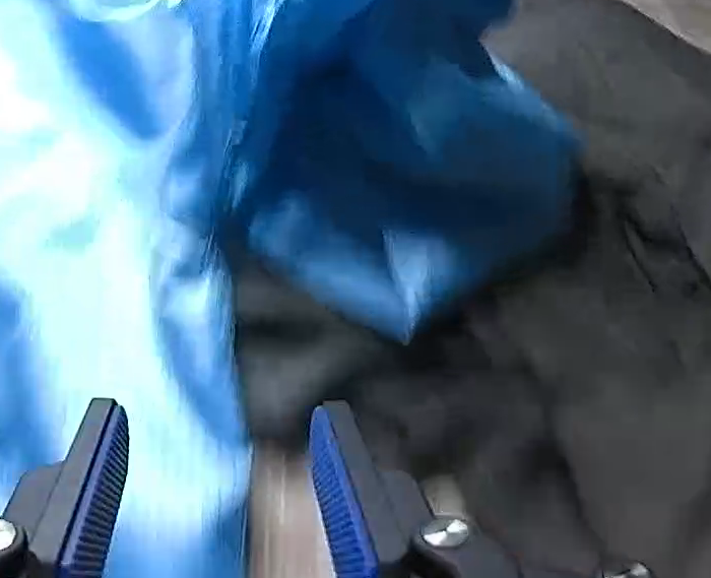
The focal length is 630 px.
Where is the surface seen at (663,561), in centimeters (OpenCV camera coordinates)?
(11.6, 9.6, 19.0)

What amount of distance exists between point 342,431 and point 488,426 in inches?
5.24

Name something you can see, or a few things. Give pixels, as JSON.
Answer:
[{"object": "dark clothing", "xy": [673, 289]}]

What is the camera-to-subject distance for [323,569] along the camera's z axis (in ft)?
0.739

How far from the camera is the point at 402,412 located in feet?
0.754

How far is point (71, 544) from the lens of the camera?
7.5 cm

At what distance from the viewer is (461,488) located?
8.81 inches

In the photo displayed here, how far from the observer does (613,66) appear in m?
0.316

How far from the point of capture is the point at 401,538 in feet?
0.273

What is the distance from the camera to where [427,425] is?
22.9cm

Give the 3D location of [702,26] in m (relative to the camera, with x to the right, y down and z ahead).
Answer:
(0.246, -0.167, 0.351)

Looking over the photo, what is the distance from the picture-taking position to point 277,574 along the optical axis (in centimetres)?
22.4
